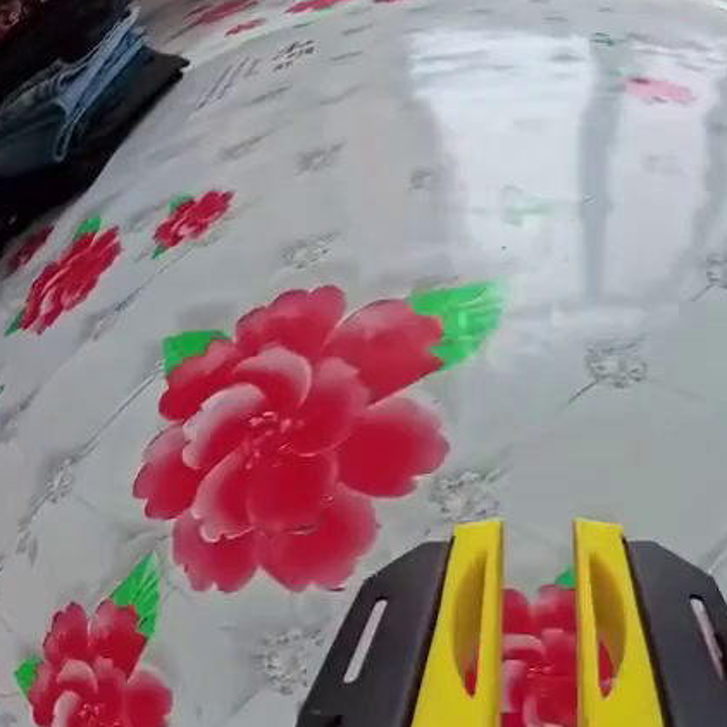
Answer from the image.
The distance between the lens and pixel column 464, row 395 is 23.7cm.
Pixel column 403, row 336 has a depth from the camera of 27.0cm.
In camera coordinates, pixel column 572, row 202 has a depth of 30.8cm.
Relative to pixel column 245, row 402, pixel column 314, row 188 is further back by 11.2cm.
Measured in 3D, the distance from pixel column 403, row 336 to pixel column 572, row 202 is 15.3cm.
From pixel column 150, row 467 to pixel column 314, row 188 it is 23.5cm.
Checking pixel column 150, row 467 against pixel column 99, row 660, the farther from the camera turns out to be pixel column 150, row 467.
